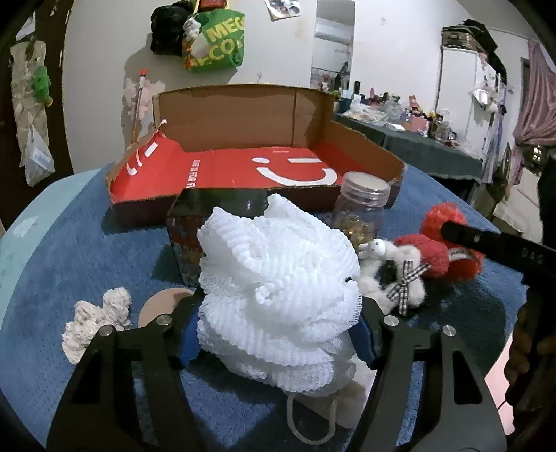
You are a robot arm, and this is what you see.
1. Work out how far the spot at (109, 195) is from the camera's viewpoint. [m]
0.167 m.
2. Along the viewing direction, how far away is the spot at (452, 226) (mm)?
140 mm.
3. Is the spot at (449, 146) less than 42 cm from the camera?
No.
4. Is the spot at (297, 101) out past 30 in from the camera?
No.
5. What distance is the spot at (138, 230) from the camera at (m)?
0.196 m.
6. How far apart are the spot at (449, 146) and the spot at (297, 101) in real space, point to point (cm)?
129.1 cm.
